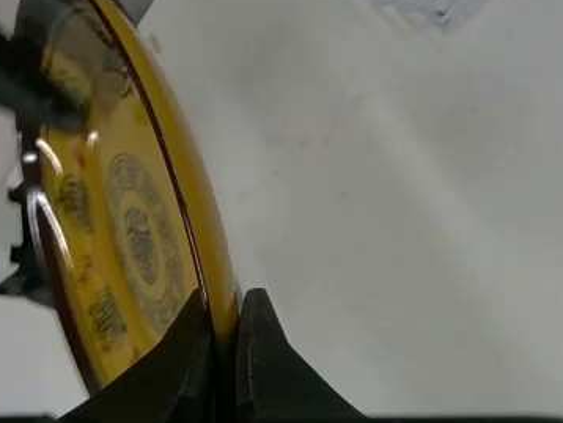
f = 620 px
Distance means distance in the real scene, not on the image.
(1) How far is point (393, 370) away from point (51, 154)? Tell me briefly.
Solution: Around 0.245 meters.
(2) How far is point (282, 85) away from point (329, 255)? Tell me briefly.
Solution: Around 0.140 meters.
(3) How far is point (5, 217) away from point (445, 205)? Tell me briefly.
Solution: Around 0.292 meters.
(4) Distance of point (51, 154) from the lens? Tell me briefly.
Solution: 0.209 meters from the camera.
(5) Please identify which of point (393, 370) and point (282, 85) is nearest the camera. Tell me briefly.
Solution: That's point (393, 370).
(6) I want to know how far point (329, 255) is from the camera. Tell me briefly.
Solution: 0.418 meters or so.
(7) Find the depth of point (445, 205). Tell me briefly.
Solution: 0.364 meters or so.
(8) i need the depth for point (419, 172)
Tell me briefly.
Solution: Looks like 0.380 meters.
